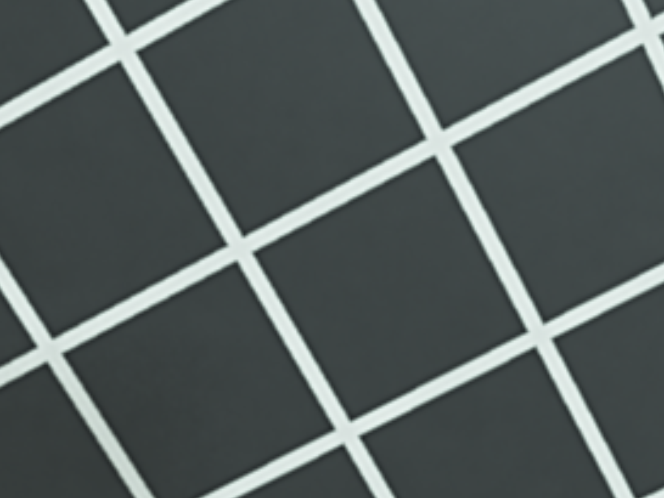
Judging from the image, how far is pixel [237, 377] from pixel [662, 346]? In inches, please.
My estimate is 2.6 in.
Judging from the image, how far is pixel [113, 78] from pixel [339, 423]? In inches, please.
My estimate is 2.5 in.
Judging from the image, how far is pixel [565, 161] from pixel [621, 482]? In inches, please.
My estimate is 2.1 in.
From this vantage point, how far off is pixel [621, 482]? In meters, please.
About 0.142 m from the camera.
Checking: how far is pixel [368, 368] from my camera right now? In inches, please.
It's 5.5 in away.
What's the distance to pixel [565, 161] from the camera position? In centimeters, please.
Around 13.1 cm.
